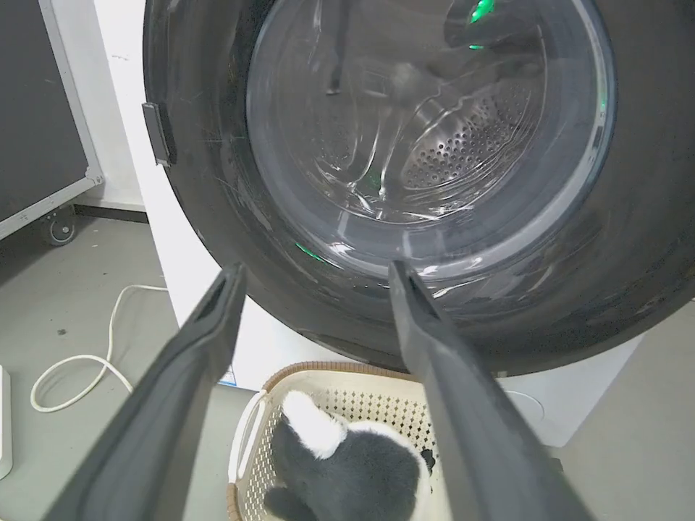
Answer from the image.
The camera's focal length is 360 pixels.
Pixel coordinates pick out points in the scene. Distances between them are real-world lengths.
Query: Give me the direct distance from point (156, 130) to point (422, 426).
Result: 0.513 m
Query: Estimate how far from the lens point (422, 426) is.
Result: 0.526 m
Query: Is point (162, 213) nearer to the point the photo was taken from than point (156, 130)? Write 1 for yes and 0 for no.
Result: 0
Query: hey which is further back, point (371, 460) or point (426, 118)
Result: point (371, 460)
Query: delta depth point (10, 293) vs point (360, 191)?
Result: 0.431 m
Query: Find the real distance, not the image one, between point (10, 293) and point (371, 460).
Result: 1.015 m
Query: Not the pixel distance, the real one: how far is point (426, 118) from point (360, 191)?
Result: 0.106 m
